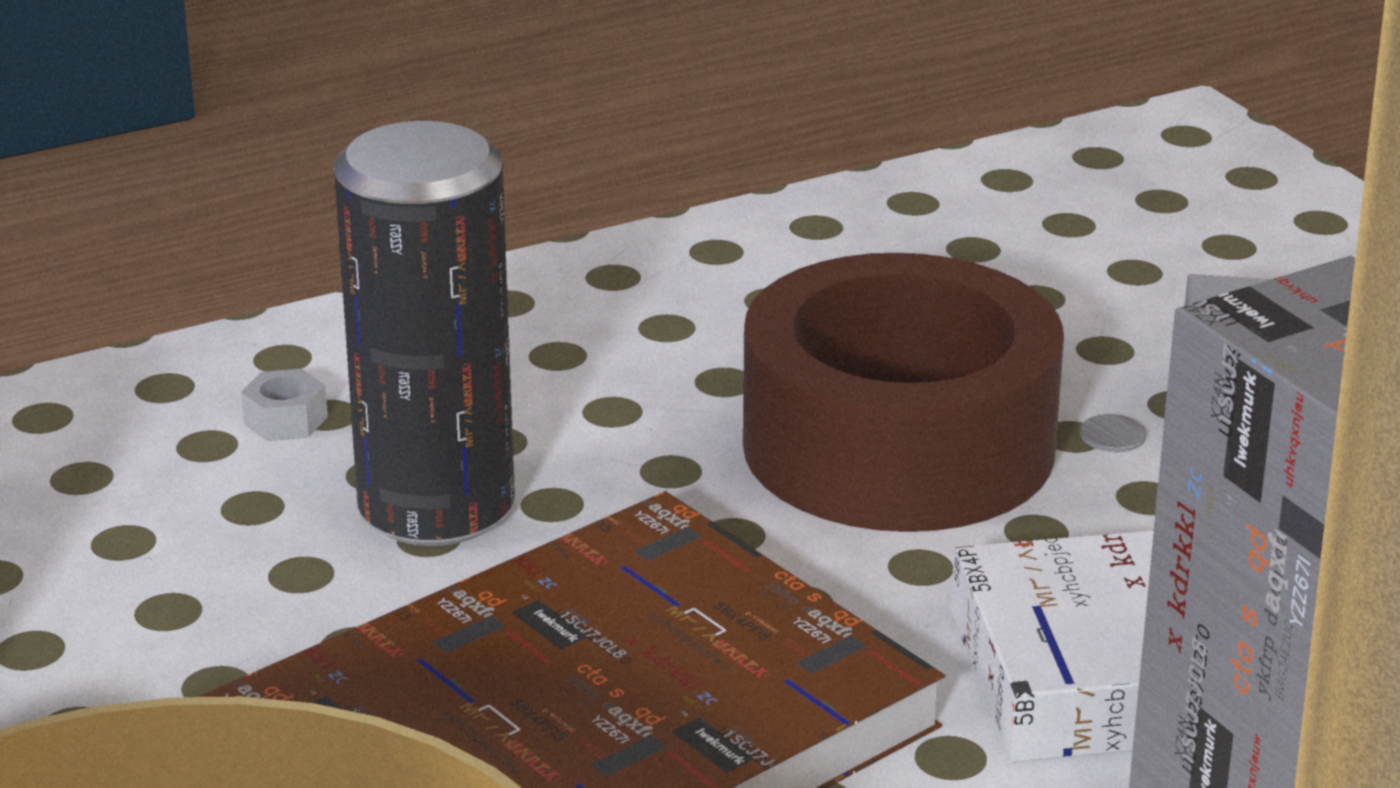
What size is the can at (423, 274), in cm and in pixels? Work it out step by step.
Real size ≈ 14.0 cm
Opposite edges: (416, 121), (437, 545)
Size in the image = √((437 - 416)² + (545 - 121)²) = 425 px
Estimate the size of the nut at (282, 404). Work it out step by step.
Real size ≈ 2.9 cm
Opposite edges: (242, 408), (325, 401)
Size in the image = √((325 - 242)² + (408 - 401)²) = 83 px
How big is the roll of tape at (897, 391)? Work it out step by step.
Real size ≈ 10.7 cm
Opposite edges: (743, 387), (1059, 396)
Size in the image = √((1059 - 743)² + (396 - 387)²) = 316 px
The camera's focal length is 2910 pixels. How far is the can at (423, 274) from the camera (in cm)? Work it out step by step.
Depth = focal length · real size / size in the image = 2910 · 14.0 / 425 = 95.9 cm
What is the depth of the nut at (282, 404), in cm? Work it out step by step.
Depth = focal length · real size / size in the image = 2910 · 2.9 / 83 = 101.7 cm
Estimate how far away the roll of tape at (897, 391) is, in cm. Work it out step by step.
Depth = focal length · real size / size in the image = 2910 · 10.7 / 316 = 98.5 cm
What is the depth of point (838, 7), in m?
3.283
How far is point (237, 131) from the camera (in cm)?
300.2
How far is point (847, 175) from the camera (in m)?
1.204
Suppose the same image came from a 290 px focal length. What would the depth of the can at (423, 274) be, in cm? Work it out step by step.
Depth = focal length · real size / size in the image = 290 · 14.0 / 425 = 9.6 cm
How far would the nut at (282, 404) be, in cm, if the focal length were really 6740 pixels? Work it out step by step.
Depth = focal length · real size / size in the image = 6740 · 2.9 / 83 = 235.5 cm
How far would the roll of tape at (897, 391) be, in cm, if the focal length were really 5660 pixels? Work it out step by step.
Depth = focal length · real size / size in the image = 5660 · 10.7 / 316 = 191.7 cm
